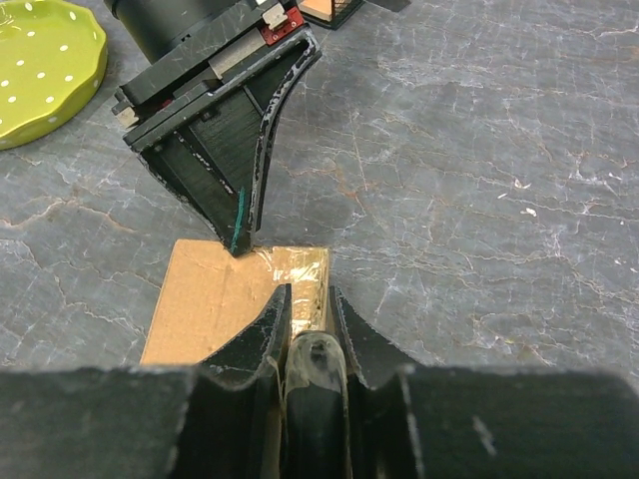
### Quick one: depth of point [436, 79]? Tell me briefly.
The distance from the camera to point [436, 79] is 35.3cm.

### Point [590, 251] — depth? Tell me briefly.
From the viewpoint of this photo, point [590, 251] is 27.2cm away.

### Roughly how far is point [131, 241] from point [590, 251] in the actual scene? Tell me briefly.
The vector from point [131, 241] to point [590, 251] has a length of 33.5cm.

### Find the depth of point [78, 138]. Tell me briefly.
The range from the camera to point [78, 138] is 34.6cm.

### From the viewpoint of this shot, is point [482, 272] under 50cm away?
Yes

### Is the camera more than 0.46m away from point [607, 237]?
No

